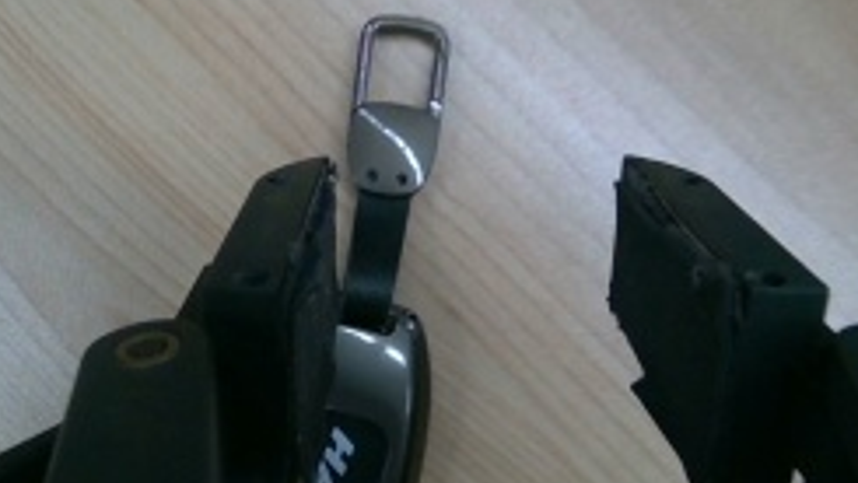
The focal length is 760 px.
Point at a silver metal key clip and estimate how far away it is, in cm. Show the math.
Position in the image: (393, 131)
Endpoints: (386, 195), (408, 17)
Apparent size = sqrt((408 - 386)^2 + (195 - 17)^2) = 179 px
True size ≈ 4.3 cm
Distance from the camera = focal length * true size / apparent size = 760 * 4.3 / 179 = 18.3 cm
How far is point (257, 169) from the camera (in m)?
0.181
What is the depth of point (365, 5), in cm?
18.5
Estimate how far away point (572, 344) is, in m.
0.181
